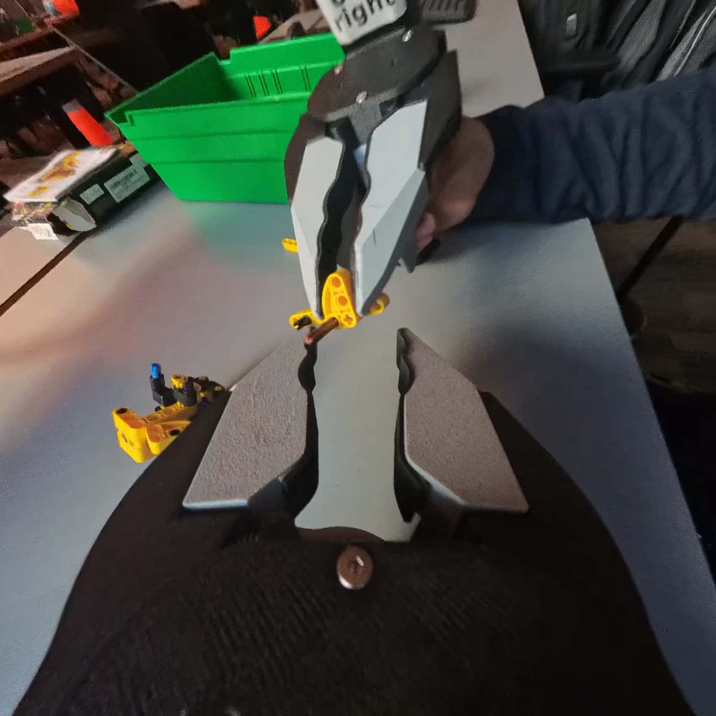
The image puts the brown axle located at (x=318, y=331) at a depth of 0.124 metres.
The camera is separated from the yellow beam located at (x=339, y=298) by 0.125 metres.
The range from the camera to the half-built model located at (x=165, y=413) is 0.173 metres.
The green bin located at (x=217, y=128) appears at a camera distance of 0.301 metres.
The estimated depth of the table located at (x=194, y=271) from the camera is 0.315 metres.
